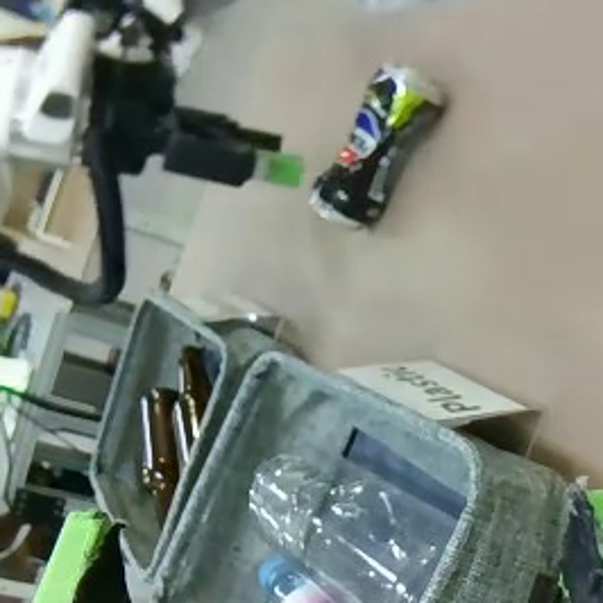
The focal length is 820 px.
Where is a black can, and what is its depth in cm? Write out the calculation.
Pixel: (375, 146)
Edges: (338, 220), (419, 76)
Size in pixels = sqrt((419 - 338)^2 + (220 - 76)^2) = 165 px
Actual size: about 13.5 cm
Distance = focal length * actual size / size in pixels = 820 * 13.5 / 165 = 67.1 cm
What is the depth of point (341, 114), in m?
0.783
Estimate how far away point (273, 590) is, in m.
0.590
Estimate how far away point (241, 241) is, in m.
0.909
